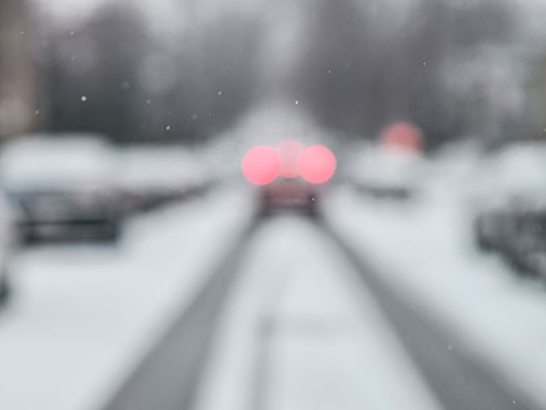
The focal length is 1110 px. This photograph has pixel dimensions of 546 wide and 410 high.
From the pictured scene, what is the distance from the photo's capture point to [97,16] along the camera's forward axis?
79.1 meters

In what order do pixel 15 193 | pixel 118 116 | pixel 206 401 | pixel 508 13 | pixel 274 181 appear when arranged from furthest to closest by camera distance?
pixel 118 116
pixel 508 13
pixel 274 181
pixel 15 193
pixel 206 401

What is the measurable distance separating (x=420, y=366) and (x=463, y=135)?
6355 centimetres

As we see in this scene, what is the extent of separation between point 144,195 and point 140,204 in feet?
2.80

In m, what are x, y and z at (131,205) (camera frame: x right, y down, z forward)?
(-3.73, 0.01, 29.34)

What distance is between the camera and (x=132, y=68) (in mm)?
66014

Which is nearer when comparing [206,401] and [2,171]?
[206,401]

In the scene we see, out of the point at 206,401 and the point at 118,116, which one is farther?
the point at 118,116

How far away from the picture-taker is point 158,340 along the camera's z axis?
31.9 feet

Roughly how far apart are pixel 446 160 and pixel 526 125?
5.27 m

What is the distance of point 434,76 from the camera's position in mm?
61523

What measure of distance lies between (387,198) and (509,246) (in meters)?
23.0

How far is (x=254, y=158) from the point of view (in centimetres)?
2869

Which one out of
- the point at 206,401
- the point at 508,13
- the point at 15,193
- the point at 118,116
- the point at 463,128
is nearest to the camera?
the point at 206,401

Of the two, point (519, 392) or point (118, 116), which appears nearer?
point (519, 392)

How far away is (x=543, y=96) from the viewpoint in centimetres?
5818

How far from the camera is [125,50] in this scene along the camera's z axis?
241 feet

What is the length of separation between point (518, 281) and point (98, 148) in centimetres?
860

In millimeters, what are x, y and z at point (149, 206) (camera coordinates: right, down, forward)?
(-3600, 45, 32260)

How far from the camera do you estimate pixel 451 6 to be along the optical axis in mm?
44137

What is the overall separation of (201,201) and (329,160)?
1152 cm

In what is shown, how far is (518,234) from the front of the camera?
49.2 feet

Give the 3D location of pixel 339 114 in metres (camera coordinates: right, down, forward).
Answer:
(4.62, -6.29, 77.15)
